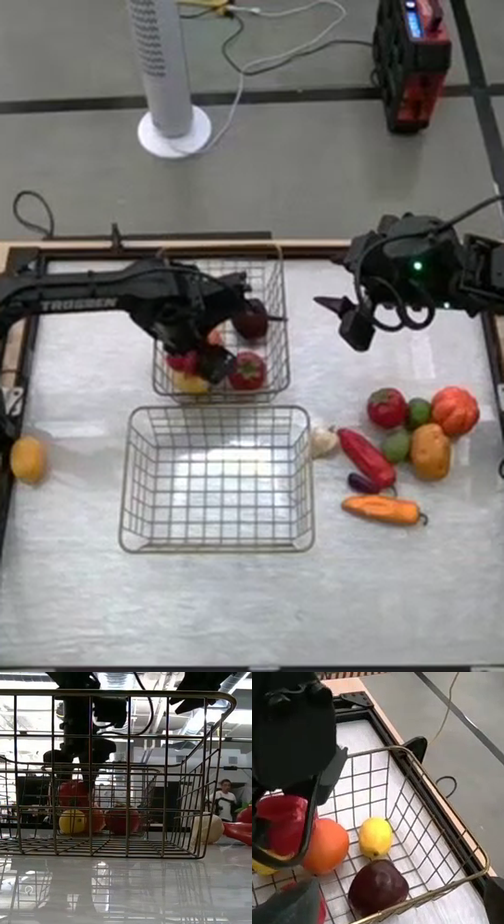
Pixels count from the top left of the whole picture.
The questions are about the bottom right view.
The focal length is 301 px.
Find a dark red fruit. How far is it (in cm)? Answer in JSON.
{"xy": [377, 887], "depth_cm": 36.5}
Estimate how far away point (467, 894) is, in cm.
44.8
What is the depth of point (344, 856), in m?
0.41
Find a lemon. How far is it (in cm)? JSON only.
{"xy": [375, 838], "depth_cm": 43.4}
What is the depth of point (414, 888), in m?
0.44
